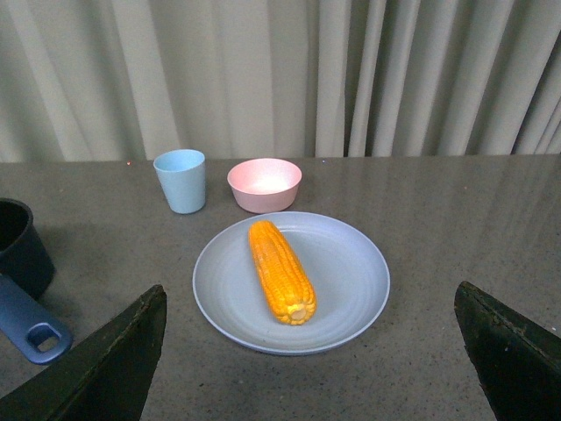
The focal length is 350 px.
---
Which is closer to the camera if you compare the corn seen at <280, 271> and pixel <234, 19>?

corn seen at <280, 271>

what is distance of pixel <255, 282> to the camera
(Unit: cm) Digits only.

41.9

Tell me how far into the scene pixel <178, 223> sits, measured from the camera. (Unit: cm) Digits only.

53.6

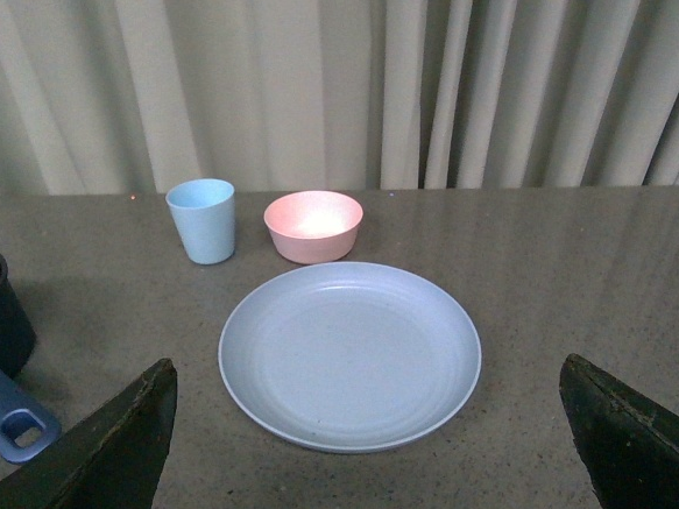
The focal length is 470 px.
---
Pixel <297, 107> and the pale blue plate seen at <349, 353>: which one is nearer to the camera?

pale blue plate seen at <349, 353>

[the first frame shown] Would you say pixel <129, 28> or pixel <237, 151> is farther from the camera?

pixel <237, 151>

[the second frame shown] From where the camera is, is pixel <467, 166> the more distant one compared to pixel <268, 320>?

Yes.

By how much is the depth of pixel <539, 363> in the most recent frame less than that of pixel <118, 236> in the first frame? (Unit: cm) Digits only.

9.1

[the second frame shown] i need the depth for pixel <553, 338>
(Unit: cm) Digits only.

44.6

